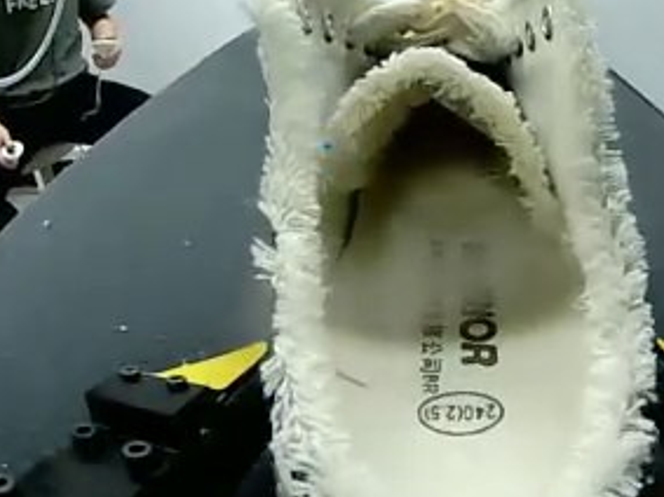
* **range delta the surface at (146, 5) minus the surface at (52, 188) (cm):** 131.9
* **distance from the surface at (411, 209) to the surface at (200, 97) (cm):** 26.4
* **farther from viewpoint the surface at (106, 373) vs the surface at (177, 130):** surface at (177, 130)
